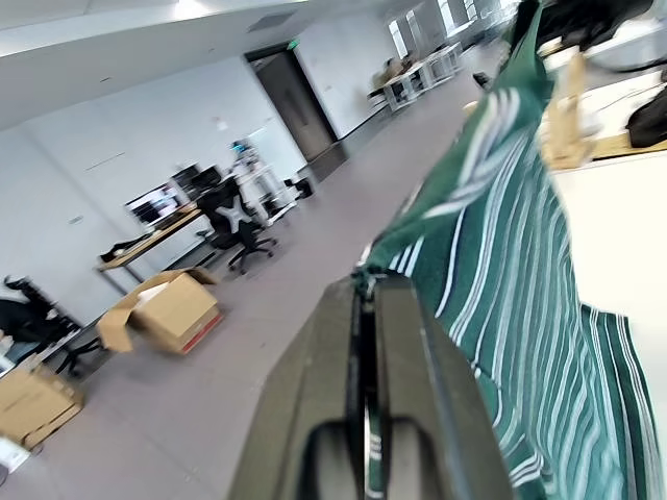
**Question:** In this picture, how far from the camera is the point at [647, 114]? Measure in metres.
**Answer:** around 0.657 metres

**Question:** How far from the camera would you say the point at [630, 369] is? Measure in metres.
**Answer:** around 0.336 metres

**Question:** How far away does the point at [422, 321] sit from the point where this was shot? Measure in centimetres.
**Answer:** around 6.9 centimetres

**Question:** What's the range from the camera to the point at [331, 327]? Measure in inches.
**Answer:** around 2.7 inches

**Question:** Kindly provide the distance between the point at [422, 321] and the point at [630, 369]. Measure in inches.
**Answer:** around 15.9 inches

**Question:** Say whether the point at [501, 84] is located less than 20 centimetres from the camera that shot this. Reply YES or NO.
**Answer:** YES

